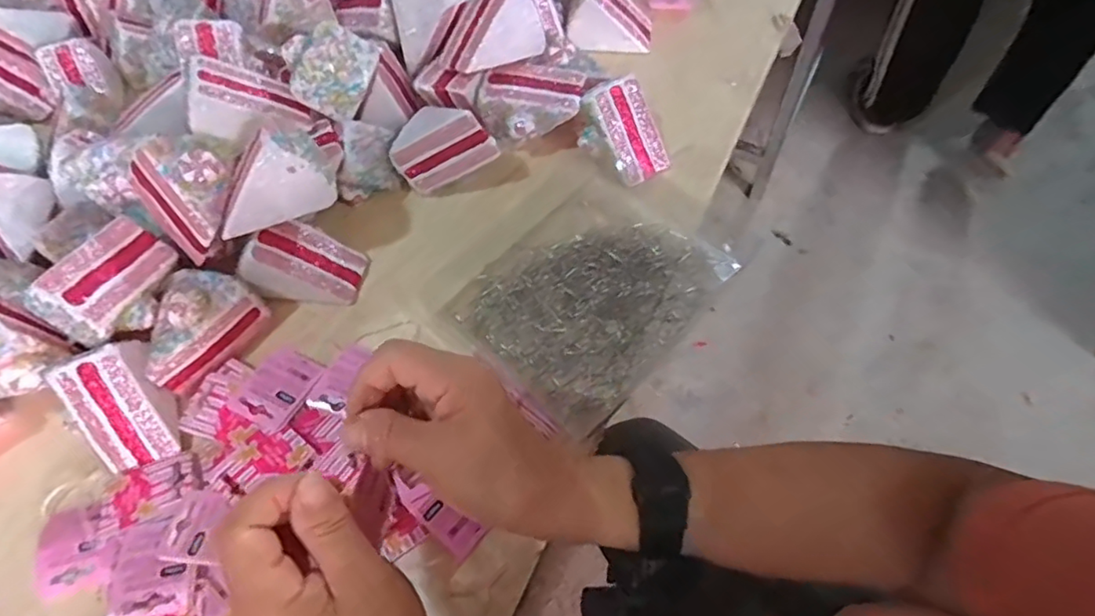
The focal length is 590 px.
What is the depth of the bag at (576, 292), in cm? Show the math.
Endpoints: (527, 406), (695, 237)
True size ≈ 19.1 cm
Size in the image = sqrt((695 - 527)^2 + (406 - 237)^2) = 238 px
Depth = focal length * true size / size in the image = 590 * 19.1 / 238 = 47.3 cm
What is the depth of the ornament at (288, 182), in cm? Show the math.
Endpoints: (229, 198), (337, 198)
True size ≈ 8.1 cm
Size in the image = 337 - 229 = 108 px
Depth = focal length * true size / size in the image = 590 * 8.1 / 108 = 44.2 cm
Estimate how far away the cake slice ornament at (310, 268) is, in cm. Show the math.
Endpoints: (244, 246), (361, 287)
True size ≈ 9.9 cm
Size in the image = sqrt((361 - 244)^2 + (287 - 246)^2) = 124 px
Depth = focal length * true size / size in the image = 590 * 9.9 / 124 = 47.1 cm
